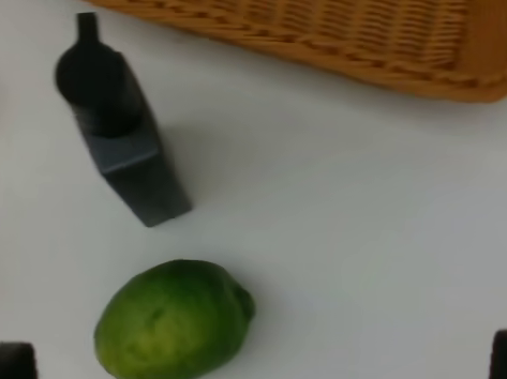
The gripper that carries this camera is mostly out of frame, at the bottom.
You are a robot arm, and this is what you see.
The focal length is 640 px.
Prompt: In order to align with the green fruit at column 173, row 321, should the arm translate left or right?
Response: Left, no doubt.

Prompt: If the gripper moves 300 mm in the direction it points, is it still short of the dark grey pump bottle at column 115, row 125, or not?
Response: No.

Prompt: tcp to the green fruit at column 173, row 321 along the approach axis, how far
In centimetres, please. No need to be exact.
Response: About 18 cm, forward only.

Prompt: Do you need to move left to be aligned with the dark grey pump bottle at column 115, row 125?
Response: Yes.

